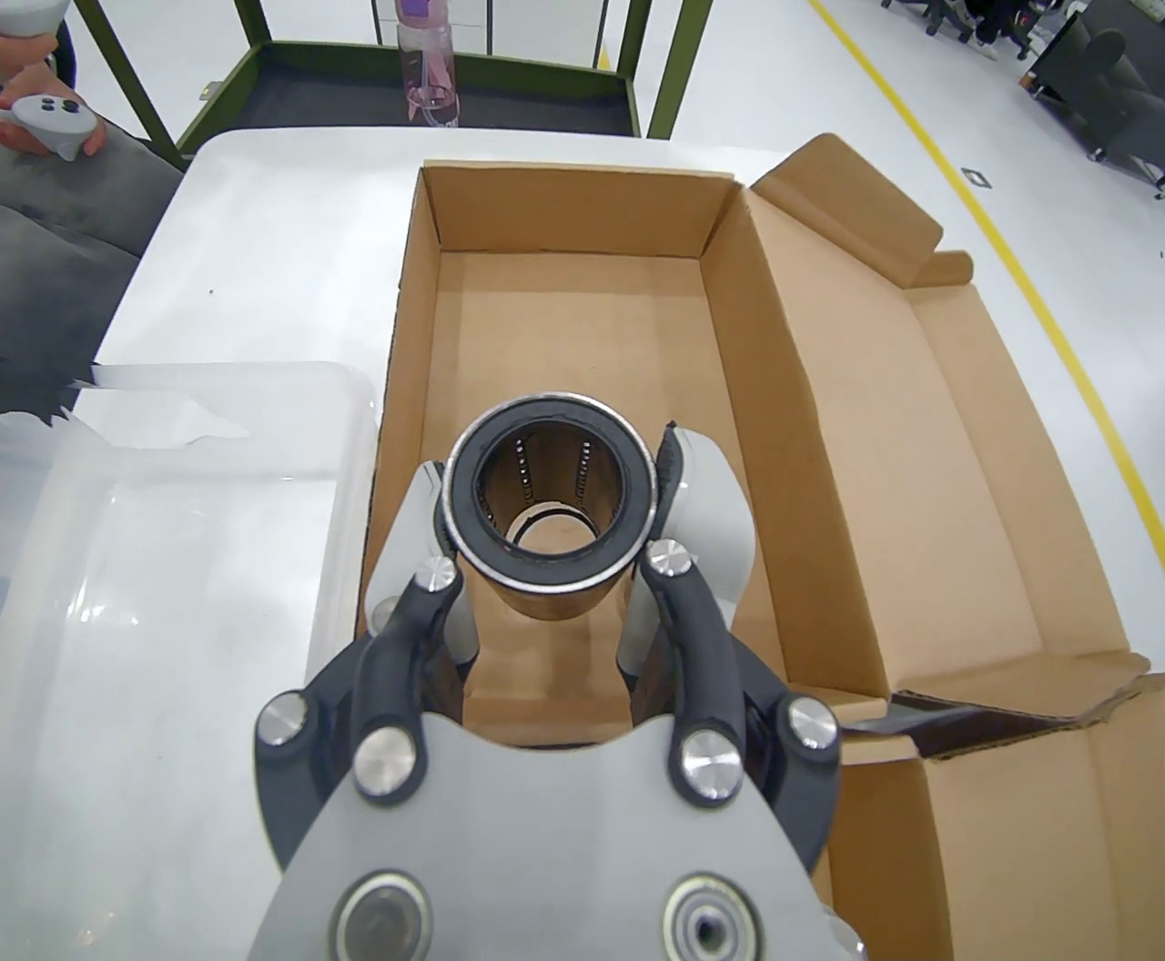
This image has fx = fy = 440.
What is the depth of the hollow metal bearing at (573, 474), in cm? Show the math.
True span ≈ 5.2 cm
Edge pixels: (477, 570), (627, 421)
Span in the image = √((627 − 477)² + (570 − 421)²) = 211 px
Distance = focal length × true span ÷ span in the image = 440 × 5.2 ÷ 211 = 10.8 cm
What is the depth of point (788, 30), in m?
2.009
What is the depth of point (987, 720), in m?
0.150
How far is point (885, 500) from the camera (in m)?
0.214
